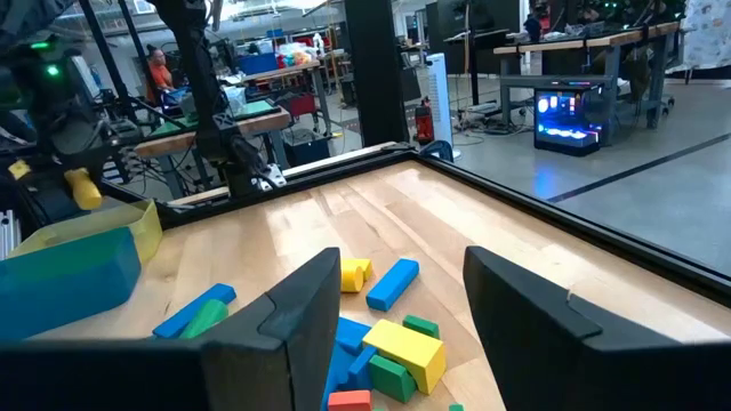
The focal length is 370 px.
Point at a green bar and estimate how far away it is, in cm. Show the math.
Pixel: (211, 314)
Opposite edges: (182, 332), (225, 304)
Apparent size = √((225 − 182)² + (332 − 304)²) = 51 px
Physical size ≈ 5.0 cm
Depth = focal length × physical size ÷ apparent size = 370 × 5.0 ÷ 51 = 36.3 cm
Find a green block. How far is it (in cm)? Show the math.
Pixel: (394, 383)
Opposite edges: (369, 368), (414, 390)
Apparent size = √((414 − 369)² + (390 − 368)²) = 50 px
Physical size ≈ 3.8 cm
Depth = focal length × physical size ÷ apparent size = 370 × 3.8 ÷ 50 = 28.1 cm
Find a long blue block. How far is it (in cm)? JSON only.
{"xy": [386, 291], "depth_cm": 38.4}
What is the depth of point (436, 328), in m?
0.308
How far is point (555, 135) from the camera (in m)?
3.290
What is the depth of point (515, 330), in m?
0.076
